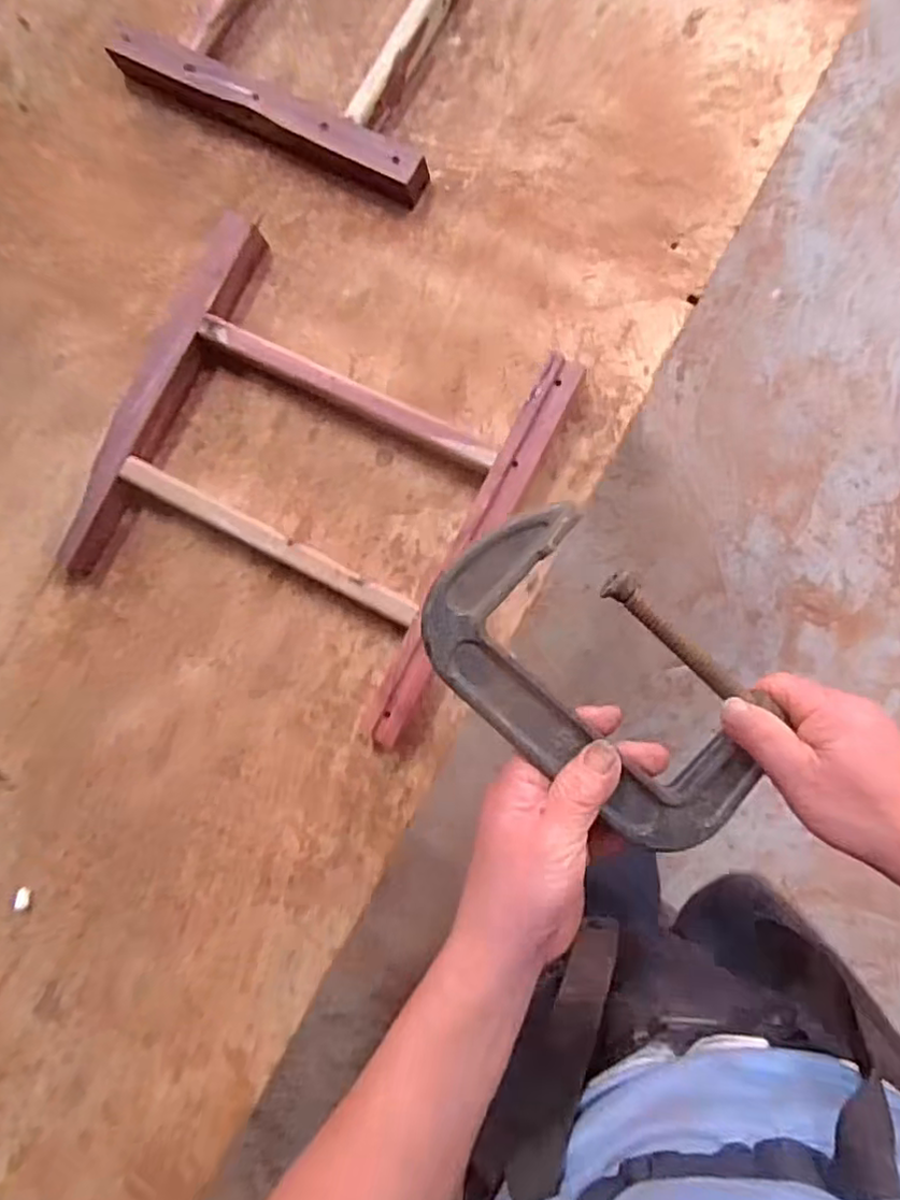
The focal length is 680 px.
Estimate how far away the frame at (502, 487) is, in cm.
56.9
